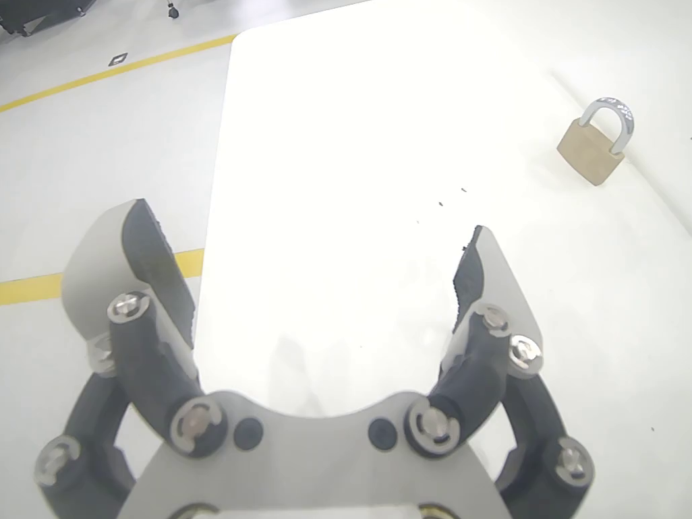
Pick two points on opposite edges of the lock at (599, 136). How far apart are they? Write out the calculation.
Actual size ~ 4.4 cm
Endpoints: (579, 118), (623, 157)
Apparent size = sqrt((623 - 579)**2 + (157 - 118)**2) = 59 px
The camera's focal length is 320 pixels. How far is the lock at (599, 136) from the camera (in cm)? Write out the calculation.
Distance from the camera = focal length * actual size / apparent size = 320 * 4.4 / 59 = 23.9 cm
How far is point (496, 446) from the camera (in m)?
0.175
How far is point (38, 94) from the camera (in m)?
2.280
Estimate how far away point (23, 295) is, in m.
1.307
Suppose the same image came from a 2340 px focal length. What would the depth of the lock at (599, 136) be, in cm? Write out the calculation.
Distance from the camera = focal length * actual size / apparent size = 2340 * 4.4 / 59 = 174.5 cm
